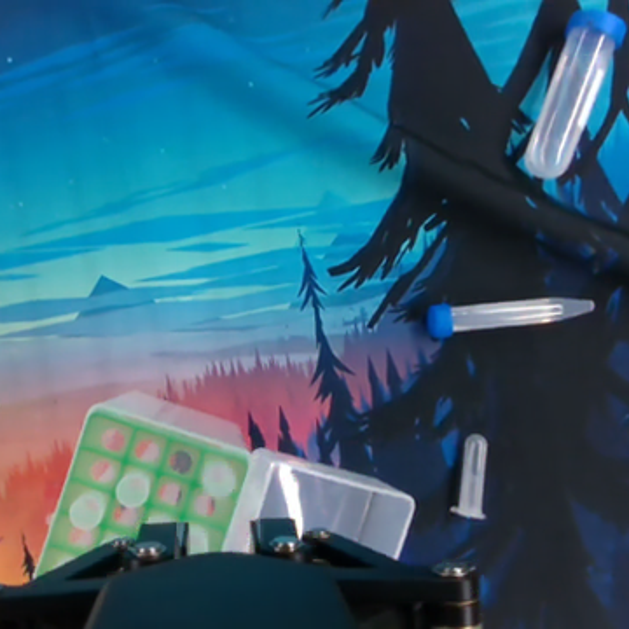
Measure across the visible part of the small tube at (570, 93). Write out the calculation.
True size ~ 3.1 cm
Edge pixels: (548, 84), (595, 104)
Size in pixels = sqrt((595 - 548)**2 + (104 - 84)**2) = 51 px
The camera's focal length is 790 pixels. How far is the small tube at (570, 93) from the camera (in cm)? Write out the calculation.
Depth = focal length * true size / size in pixels = 790 * 3.1 / 51 = 48.0 cm
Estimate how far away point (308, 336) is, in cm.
52.5
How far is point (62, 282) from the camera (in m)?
0.526
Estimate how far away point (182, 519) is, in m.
0.387
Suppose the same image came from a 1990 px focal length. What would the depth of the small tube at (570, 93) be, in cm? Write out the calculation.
Depth = focal length * true size / size in pixels = 1990 * 3.1 / 51 = 121.0 cm
